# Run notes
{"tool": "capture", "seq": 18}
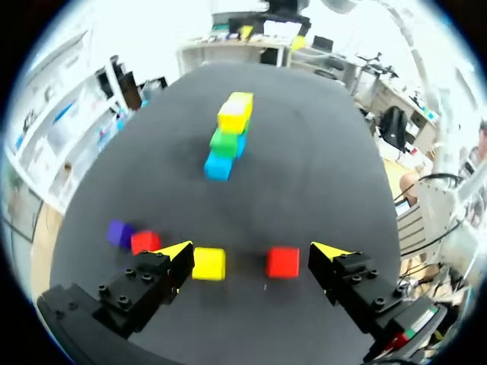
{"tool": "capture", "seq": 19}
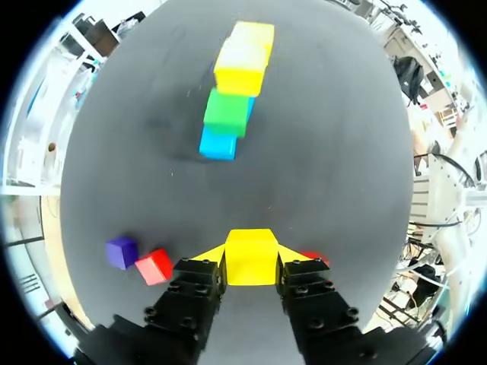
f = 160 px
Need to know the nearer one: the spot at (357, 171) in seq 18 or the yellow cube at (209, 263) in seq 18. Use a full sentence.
From the camera's viewpoint, the closer of the spot at (357, 171) in seq 18 and the yellow cube at (209, 263) in seq 18 is the yellow cube at (209, 263) in seq 18.
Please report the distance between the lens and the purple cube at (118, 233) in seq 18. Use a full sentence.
The depth of the purple cube at (118, 233) in seq 18 is 14.7 cm.
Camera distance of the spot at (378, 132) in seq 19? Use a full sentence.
The range from the camera to the spot at (378, 132) in seq 19 is 17.8 cm.
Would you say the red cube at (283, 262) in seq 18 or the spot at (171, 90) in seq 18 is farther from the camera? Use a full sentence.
Of the red cube at (283, 262) in seq 18 and the spot at (171, 90) in seq 18, the more distant from the viewpoint is the spot at (171, 90) in seq 18.
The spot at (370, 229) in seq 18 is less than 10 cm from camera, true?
Nope
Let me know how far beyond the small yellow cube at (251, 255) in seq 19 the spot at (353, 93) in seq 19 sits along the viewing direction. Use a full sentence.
How much farther the spot at (353, 93) in seq 19 is than the small yellow cube at (251, 255) in seq 19 from the camera: 8.8 cm.
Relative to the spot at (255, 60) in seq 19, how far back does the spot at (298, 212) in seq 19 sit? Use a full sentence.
The offset in depth of the spot at (298, 212) in seq 19 relative to the spot at (255, 60) in seq 19 is 8.8 cm.
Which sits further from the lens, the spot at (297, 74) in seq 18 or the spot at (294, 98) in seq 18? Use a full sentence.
Measured from the camera, the farther of the spot at (294, 98) in seq 18 and the spot at (297, 74) in seq 18 is the spot at (297, 74) in seq 18.
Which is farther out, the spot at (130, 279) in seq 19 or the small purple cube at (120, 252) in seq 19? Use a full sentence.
Of the spot at (130, 279) in seq 19 and the small purple cube at (120, 252) in seq 19, the one with the larger depth is the spot at (130, 279) in seq 19.
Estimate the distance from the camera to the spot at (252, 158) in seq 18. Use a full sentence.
From the lens, the spot at (252, 158) in seq 18 is about 26.0 cm away.
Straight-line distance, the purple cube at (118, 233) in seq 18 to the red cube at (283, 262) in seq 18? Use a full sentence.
The segment joining the purple cube at (118, 233) in seq 18 and the red cube at (283, 262) in seq 18 has a length of 20.3 cm.
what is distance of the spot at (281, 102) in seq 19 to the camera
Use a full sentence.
The photo places the spot at (281, 102) in seq 19 at a depth of 17.0 cm.
